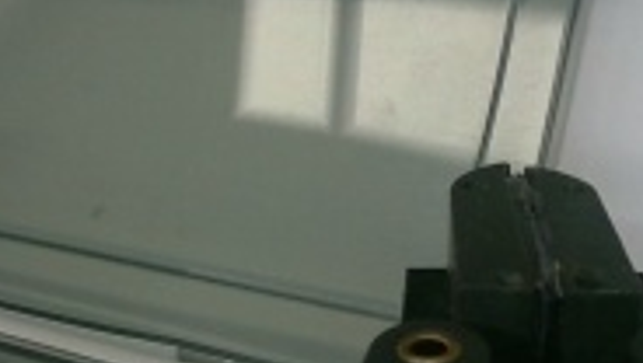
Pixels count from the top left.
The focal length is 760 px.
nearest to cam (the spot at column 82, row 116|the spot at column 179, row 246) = spot at column 179, row 246
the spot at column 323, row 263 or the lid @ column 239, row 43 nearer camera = spot at column 323, row 263
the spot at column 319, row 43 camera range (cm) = 20.3
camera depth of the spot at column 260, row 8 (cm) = 21.8
